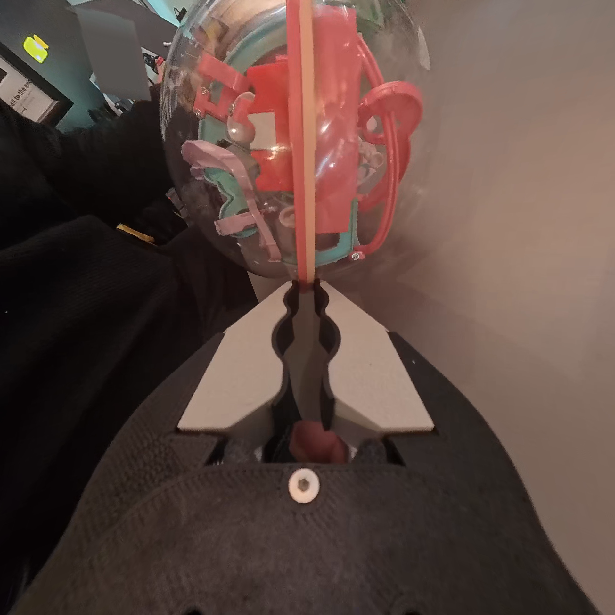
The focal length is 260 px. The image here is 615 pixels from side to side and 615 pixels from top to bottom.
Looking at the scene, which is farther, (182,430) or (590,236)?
(590,236)

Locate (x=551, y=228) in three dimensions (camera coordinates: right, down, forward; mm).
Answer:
(132, -43, 140)

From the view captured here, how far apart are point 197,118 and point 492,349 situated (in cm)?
17.5

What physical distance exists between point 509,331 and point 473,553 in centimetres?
12.0

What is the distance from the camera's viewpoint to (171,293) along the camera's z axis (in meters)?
0.309

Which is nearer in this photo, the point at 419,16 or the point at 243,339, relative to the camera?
the point at 243,339

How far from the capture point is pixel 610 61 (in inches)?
6.39

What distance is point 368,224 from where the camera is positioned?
0.126 meters

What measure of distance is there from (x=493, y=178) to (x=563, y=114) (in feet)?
0.177

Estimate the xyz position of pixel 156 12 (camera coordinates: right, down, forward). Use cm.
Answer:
(-203.5, -398.2, 347.7)

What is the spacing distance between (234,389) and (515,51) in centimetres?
33.2

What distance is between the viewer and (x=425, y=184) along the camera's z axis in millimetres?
205

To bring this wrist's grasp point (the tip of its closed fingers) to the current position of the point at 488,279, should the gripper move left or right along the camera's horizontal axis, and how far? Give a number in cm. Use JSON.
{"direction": "right", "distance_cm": 10.3}

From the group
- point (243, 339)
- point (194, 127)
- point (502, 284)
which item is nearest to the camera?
point (243, 339)

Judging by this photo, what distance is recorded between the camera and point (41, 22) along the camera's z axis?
2.287m

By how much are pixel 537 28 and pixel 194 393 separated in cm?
36.1

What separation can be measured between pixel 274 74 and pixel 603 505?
0.195 metres

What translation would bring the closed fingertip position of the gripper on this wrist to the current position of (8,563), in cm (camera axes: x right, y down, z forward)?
(-18.1, 17.0, 0.4)

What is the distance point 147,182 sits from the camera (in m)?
0.336

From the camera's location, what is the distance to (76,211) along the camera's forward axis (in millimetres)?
330

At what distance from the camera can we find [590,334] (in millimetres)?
113

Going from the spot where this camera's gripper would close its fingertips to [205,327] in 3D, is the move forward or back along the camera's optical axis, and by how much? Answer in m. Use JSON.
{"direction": "forward", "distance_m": 0.165}

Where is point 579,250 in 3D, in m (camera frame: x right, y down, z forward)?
(0.135, -0.028, 0.128)

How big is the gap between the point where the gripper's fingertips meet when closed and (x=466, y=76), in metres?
0.254

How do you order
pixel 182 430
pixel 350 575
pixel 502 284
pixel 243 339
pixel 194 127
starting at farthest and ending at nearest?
pixel 502 284, pixel 194 127, pixel 243 339, pixel 182 430, pixel 350 575

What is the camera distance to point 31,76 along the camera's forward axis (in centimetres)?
54.7

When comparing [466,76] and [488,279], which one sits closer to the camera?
[488,279]
